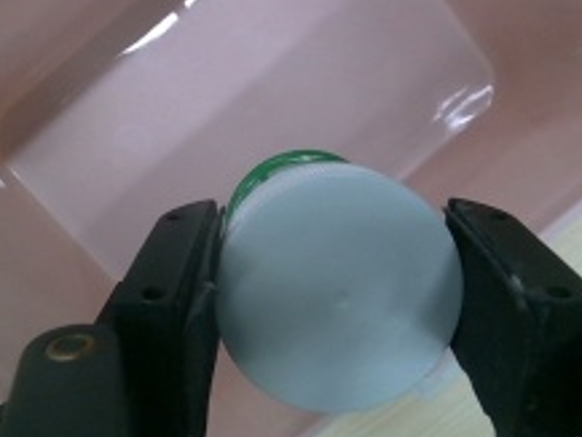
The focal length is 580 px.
is the camera less than 0.1 m away from point (71, 79)
a) No
b) Yes
a
Give the depth of the small bottle seen at (339, 290) relative to the camera.
a) 0.335 m
b) 0.637 m
c) 0.176 m
d) 0.092 m
d
please estimate depth for point (341, 113)
a) 0.658 m
b) 0.427 m
c) 0.276 m
c
how far point (438, 63) from the small bottle seen at (339, 290)
a) 0.213 m
b) 0.103 m
a
Find the real distance, not the image one, between point (341, 113) and point (237, 298).
a) 0.055 m
b) 0.104 m
c) 0.197 m
c
